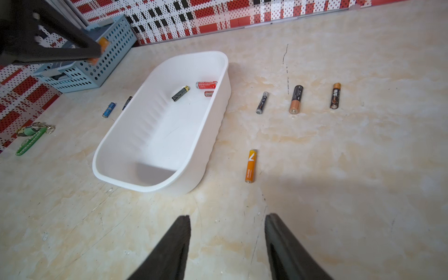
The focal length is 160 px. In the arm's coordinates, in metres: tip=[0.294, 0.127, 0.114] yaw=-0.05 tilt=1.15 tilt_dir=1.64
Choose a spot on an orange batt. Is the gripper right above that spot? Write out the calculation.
Orange batt: at (251, 166)
Where the gripper would land: (251, 247)
Error right in the image: about 0.011 m
Error up in the image: about 0.087 m
Image right, in the arm's axes = (cos(yaw), sin(yaw)) = (cos(-0.05), sin(-0.05)) = (0.999, -0.050)
Image up, in the arm's axes = (-sin(yaw), cos(yaw)) = (0.050, 0.999)
Move = error right * image right + error up * image up = 0.011 * (0.999, -0.050) + 0.087 * (0.050, 0.999) = (0.015, 0.086) m
Goal = tip + move = (0.294, 0.127) + (0.015, 0.086) = (0.309, 0.213) m
Length of the move = sqrt(0.015^2 + 0.086^2) = 0.087 m
Lined up (within 0.02 m)? 0.087 >= 0.02, so no
